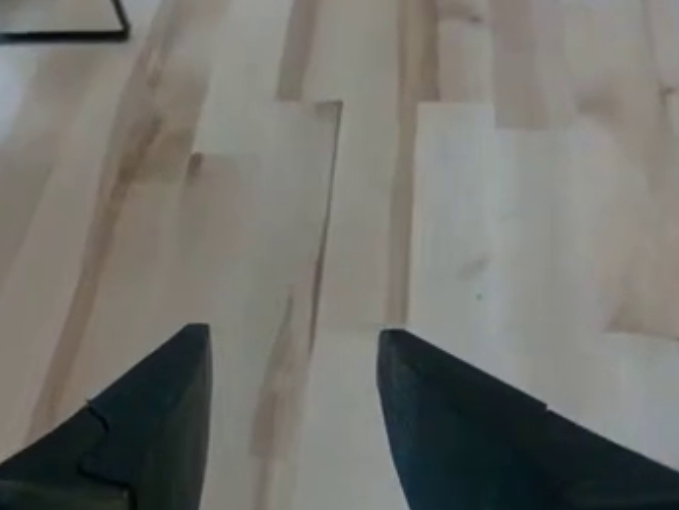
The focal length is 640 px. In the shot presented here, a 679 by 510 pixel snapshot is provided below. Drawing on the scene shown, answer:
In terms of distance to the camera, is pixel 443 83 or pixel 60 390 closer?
pixel 60 390

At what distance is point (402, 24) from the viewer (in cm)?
42.9

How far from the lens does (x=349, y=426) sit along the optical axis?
28.9 cm

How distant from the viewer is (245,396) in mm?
297

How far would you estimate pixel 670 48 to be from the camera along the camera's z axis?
404 mm

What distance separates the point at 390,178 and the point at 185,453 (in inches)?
11.56

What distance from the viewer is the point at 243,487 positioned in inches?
10.84

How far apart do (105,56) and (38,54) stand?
0.180ft

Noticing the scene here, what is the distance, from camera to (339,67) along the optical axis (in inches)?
16.16

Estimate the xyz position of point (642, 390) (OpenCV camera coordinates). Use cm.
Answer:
(12.7, 5.8, 29.6)

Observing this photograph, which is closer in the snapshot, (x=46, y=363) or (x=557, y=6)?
(x=46, y=363)

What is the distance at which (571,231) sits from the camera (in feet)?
1.113

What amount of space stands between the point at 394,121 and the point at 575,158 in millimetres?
99

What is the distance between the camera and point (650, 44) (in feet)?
1.335

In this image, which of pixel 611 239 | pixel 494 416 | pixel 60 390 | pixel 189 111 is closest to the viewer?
pixel 494 416

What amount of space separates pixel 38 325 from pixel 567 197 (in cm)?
28.5

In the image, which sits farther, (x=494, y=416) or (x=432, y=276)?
(x=432, y=276)

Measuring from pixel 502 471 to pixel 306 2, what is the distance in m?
0.427

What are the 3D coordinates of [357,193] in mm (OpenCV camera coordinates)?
(8, -34, 357)

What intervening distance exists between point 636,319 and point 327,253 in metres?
0.145

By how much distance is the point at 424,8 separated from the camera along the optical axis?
43.6cm

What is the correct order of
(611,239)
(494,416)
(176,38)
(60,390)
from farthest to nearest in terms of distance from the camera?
(176,38) → (611,239) → (60,390) → (494,416)

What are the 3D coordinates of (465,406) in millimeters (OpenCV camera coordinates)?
(15, 18, 80)
